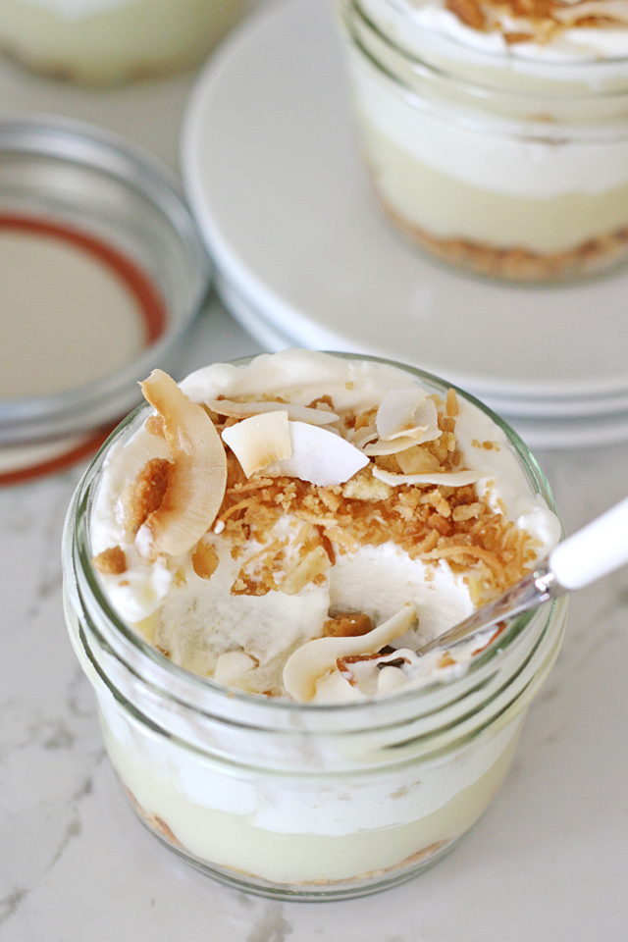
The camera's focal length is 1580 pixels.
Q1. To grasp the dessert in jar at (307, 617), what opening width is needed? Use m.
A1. Roughly 0.084 m.

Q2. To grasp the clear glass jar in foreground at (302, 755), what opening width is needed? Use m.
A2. Roughly 0.089 m.

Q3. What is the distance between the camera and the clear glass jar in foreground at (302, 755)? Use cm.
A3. Roughly 24.6 cm.

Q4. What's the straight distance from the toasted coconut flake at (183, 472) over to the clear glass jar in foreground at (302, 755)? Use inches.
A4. Roughly 2.1 in.

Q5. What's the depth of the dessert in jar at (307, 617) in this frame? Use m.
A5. Roughly 0.280 m.

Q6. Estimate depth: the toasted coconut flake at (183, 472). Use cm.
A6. Roughly 26.8 cm.

